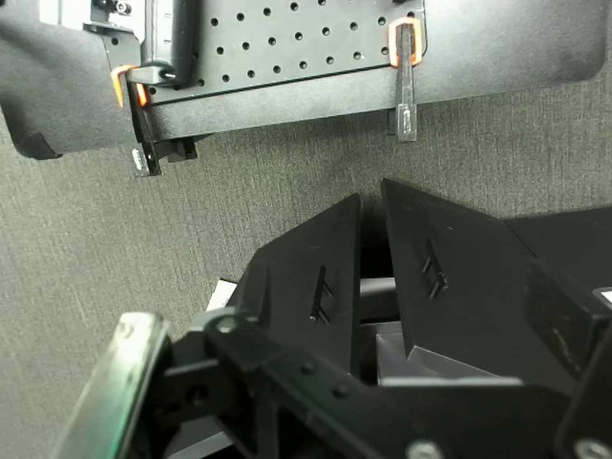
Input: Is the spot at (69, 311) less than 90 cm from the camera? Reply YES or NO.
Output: NO
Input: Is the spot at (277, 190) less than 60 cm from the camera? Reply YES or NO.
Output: NO
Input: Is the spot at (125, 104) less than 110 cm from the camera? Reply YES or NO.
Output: YES
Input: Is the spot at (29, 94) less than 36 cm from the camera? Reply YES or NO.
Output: NO
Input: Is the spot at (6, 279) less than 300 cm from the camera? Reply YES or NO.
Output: YES
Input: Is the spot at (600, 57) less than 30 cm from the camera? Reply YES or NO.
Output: NO
